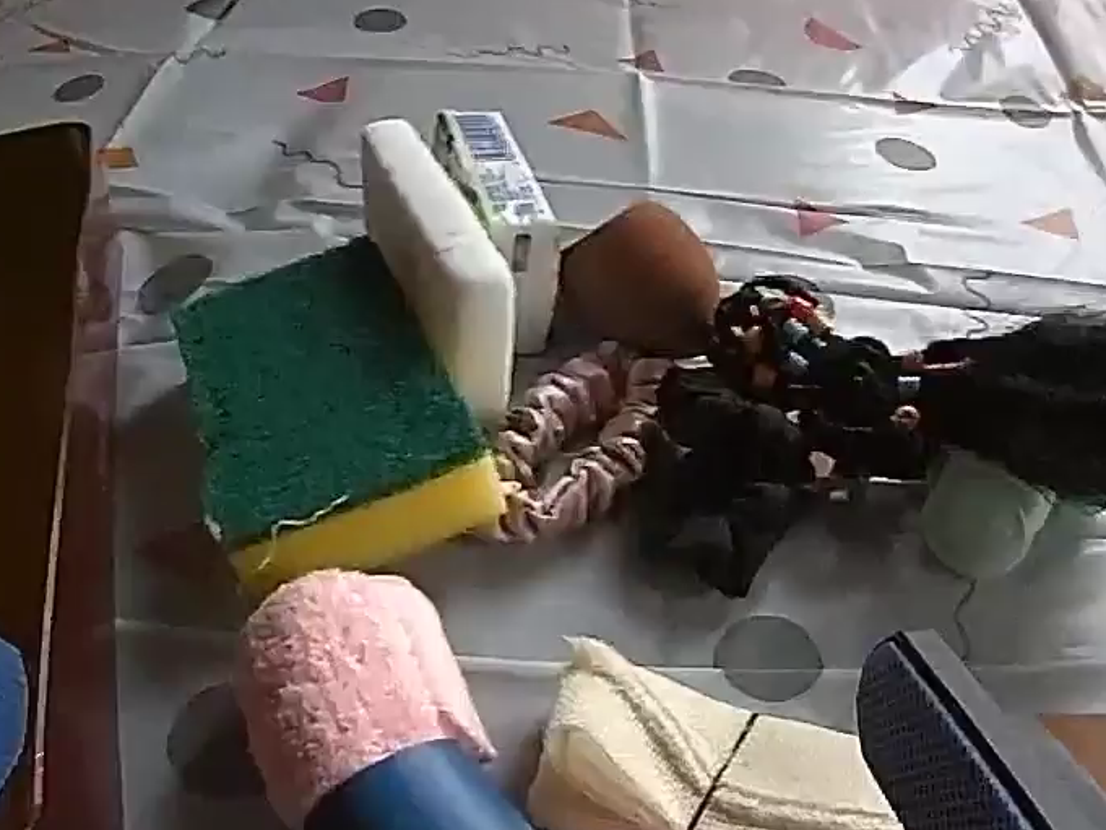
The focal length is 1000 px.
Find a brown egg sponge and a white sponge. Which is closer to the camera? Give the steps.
Brown egg sponge: pixel (640, 280), depth ≈ 30.8 cm
White sponge: pixel (442, 257), depth ≈ 27.3 cm
Compare the depths: 27.3 < 30.8
Closer to the camera: white sponge
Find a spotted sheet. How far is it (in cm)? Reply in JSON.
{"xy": [920, 88], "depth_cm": 48.1}
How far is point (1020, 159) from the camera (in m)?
0.429
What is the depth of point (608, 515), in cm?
27.8
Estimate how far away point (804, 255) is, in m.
0.373
